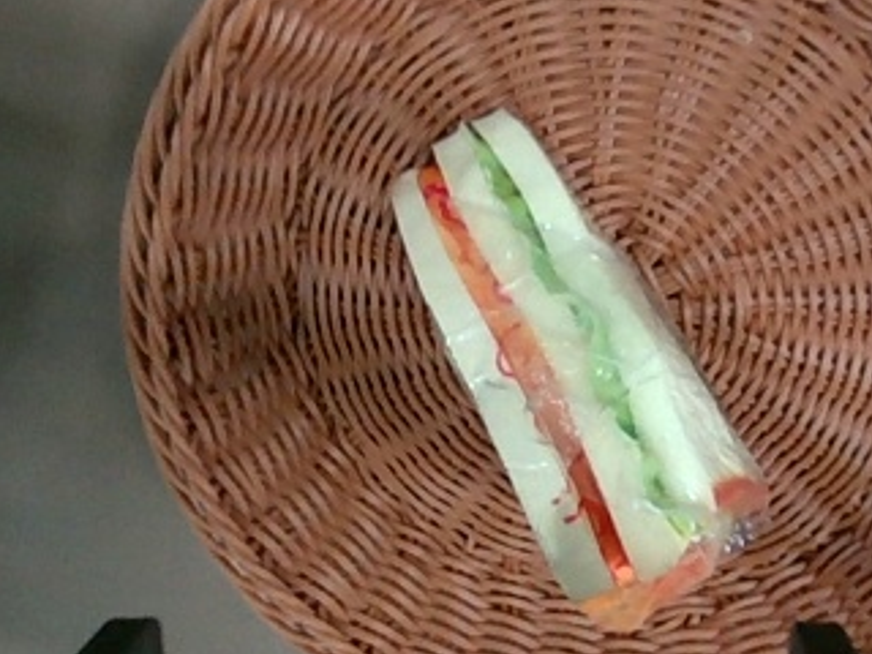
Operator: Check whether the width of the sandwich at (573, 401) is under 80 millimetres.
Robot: yes
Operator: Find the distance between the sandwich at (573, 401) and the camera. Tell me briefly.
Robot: The depth of the sandwich at (573, 401) is 25.8 centimetres.
